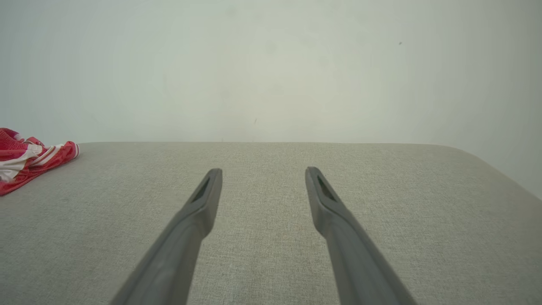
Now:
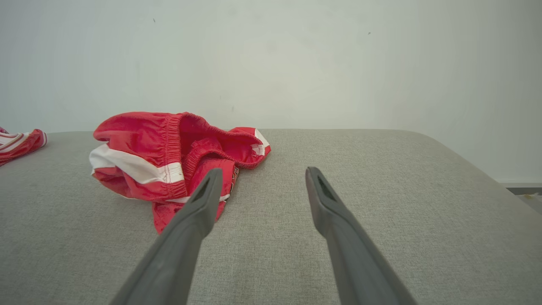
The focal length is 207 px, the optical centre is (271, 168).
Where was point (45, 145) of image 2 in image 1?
[77, 156]
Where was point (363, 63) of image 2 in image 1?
[393, 74]
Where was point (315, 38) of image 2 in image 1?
[342, 50]
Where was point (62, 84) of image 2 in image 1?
[93, 96]
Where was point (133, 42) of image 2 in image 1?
[161, 56]
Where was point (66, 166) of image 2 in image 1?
[96, 181]
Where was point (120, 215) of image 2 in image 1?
[148, 237]
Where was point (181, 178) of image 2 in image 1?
hidden
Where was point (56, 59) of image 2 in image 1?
[89, 72]
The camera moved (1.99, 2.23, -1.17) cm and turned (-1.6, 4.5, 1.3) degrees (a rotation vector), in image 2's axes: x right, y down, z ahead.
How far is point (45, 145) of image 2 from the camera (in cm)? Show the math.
Match in image 1: (77, 156)
Lens distortion: too large to triangulate
Depth by eye ≈ 43.2 cm
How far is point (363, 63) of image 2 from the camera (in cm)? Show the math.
Match in image 1: (393, 74)
Lens distortion: small
Corrected for the turn = (393, 74) rotated by (1.6, -4.5, -1.3) degrees = (371, 69)
Disparity in x = 371 − 363 = 8 px, too small to triangulate
Depth by eye ≈ 58.1 cm
